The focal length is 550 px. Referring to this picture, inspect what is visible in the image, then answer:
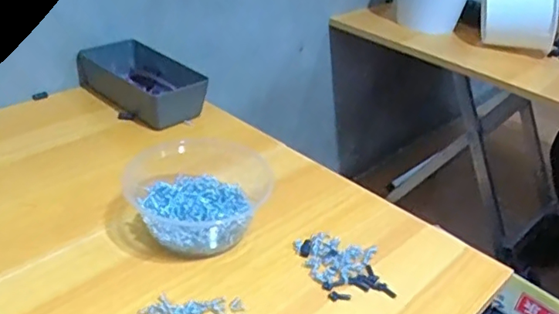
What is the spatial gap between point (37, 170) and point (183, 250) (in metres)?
0.218

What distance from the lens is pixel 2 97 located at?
695 mm

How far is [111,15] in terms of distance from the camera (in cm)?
75.8

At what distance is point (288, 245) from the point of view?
0.527m

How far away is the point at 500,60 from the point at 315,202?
0.548m

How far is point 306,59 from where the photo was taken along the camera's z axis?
113.0 centimetres

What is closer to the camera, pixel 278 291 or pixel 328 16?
pixel 278 291

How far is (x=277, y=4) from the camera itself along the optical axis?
0.999 meters

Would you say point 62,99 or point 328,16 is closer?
point 62,99

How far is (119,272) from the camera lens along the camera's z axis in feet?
1.537

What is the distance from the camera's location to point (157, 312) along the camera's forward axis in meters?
0.436

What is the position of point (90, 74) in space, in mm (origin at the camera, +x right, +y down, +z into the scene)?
(-259, -113, 751)

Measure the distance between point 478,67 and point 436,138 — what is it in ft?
1.104

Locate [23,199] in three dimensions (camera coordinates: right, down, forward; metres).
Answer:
(-0.257, 0.042, 0.549)

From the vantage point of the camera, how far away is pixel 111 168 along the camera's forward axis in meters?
0.599

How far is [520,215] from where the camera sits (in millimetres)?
1374

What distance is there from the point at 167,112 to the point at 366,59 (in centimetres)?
58.6

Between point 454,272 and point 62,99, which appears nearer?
point 454,272

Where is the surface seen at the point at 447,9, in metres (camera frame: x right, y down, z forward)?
(0.348, -0.305, 1.132)

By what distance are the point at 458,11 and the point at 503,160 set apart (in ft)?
1.392

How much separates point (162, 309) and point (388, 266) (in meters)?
0.206

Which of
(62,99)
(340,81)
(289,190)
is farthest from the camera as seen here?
(340,81)

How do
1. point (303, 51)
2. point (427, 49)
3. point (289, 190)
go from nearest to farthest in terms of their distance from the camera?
point (289, 190) → point (427, 49) → point (303, 51)
